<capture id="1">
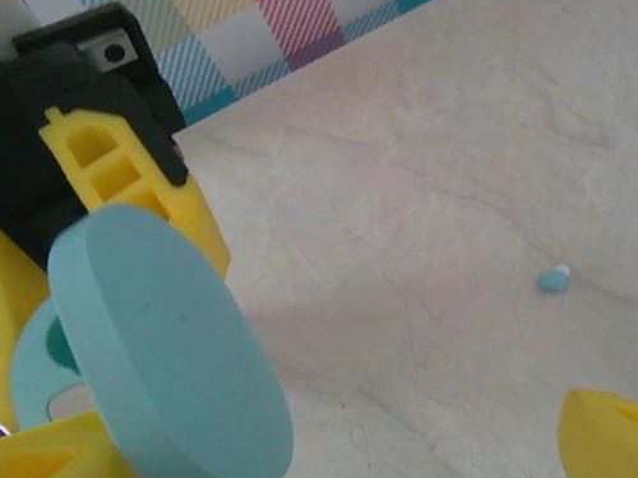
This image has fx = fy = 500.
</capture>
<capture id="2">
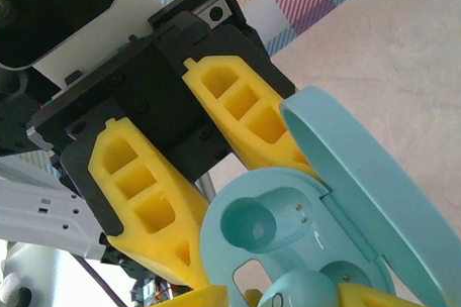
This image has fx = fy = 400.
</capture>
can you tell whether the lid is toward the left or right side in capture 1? left
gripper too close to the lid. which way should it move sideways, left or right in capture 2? left
